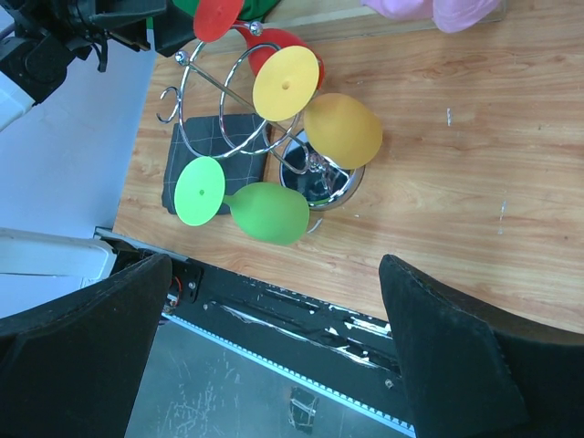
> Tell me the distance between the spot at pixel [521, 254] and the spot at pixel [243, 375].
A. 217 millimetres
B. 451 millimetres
B
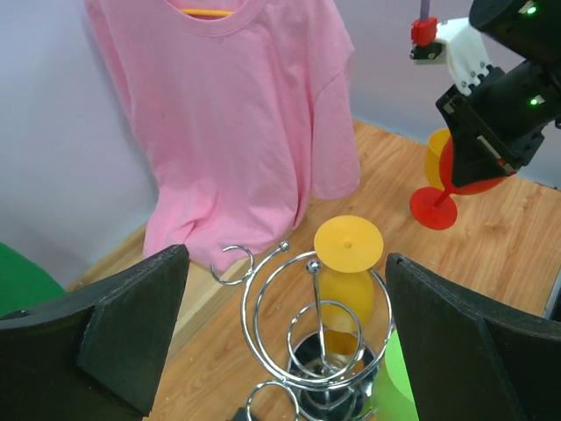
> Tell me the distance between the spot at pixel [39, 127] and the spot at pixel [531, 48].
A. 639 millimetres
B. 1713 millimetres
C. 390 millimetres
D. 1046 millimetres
A
